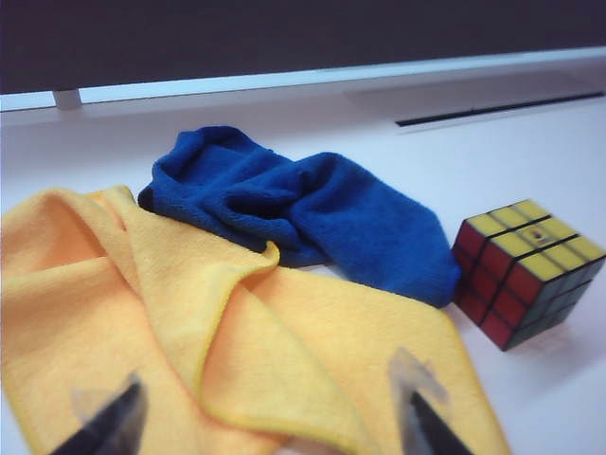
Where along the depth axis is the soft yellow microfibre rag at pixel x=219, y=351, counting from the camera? 214 millimeters.
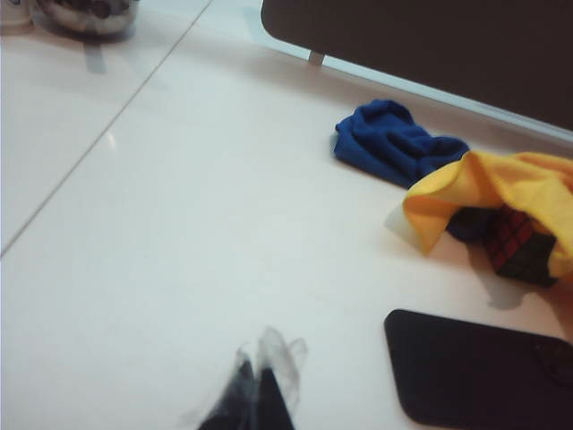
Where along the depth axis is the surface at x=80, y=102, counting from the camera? 401 millimeters.
